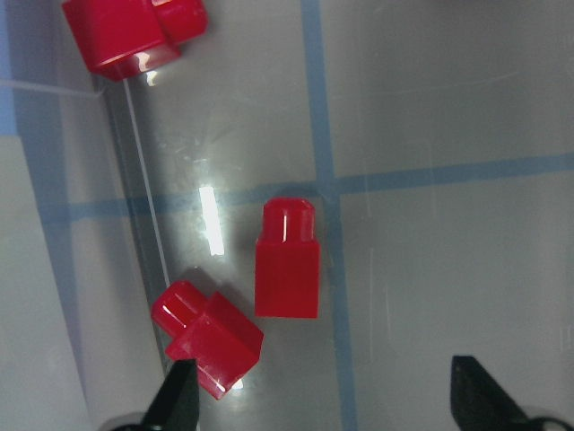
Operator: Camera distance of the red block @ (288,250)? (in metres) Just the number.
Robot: 0.198
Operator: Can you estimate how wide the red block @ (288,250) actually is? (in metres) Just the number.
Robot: 0.030
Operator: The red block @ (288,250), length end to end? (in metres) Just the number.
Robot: 0.058
